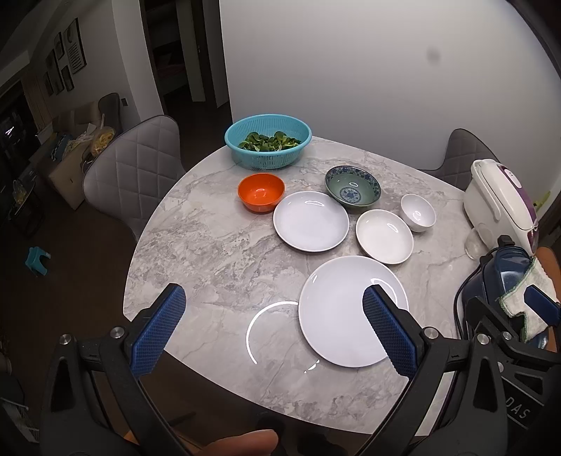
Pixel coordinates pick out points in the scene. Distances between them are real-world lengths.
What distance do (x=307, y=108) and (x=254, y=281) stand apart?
101.6 cm

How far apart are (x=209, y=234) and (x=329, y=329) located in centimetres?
33.4

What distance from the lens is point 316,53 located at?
79.8 cm

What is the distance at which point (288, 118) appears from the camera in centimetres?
67.0

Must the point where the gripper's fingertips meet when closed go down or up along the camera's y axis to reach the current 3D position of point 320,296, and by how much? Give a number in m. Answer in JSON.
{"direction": "down", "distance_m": 0.100}

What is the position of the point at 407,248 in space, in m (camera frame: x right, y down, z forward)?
(0.319, 0.058, 0.442)

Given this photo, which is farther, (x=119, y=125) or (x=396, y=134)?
(x=119, y=125)

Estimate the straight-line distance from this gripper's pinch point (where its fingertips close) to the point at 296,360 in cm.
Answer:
28.6

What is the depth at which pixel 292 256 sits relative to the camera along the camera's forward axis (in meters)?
0.455

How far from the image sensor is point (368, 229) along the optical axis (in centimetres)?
49.1

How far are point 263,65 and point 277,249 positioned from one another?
103.9 cm

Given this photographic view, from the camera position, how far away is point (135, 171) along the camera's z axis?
68.0 centimetres

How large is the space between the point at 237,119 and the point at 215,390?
64.38 inches

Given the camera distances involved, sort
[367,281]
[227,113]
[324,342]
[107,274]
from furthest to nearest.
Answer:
[227,113] → [107,274] → [367,281] → [324,342]

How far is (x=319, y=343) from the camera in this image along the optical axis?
0.328 m

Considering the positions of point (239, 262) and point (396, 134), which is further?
point (396, 134)

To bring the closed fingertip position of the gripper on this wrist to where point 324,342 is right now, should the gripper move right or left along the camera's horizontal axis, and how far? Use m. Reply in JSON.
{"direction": "right", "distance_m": 0.091}

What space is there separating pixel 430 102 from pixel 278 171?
34.44 inches

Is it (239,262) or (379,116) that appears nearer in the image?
(239,262)

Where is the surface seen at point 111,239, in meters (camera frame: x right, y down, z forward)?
(-1.352, 0.124, 1.434)

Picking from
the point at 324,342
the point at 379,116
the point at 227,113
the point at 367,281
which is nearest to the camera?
the point at 324,342

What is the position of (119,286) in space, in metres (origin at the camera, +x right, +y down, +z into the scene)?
(-1.090, 0.435, 1.203)

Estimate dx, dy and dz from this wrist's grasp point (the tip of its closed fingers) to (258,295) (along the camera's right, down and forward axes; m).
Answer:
(-0.029, 0.103, 0.273)

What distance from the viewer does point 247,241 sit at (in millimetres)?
480

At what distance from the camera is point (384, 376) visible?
11.31 inches

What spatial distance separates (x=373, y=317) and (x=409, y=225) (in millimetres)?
459

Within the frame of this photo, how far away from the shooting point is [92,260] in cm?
131.6
